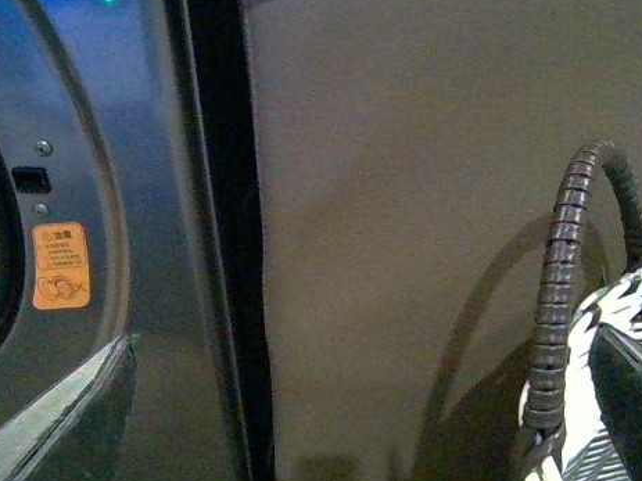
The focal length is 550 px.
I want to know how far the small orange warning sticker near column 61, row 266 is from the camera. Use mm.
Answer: Close to 321 mm.
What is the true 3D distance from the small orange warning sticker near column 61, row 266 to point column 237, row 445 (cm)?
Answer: The distance is about 18 cm.
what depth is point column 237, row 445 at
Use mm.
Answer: 407 mm.
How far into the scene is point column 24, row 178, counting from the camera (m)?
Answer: About 0.29 m.
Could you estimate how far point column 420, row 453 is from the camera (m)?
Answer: It's roughly 0.40 m from the lens.
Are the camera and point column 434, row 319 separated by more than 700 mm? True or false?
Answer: false
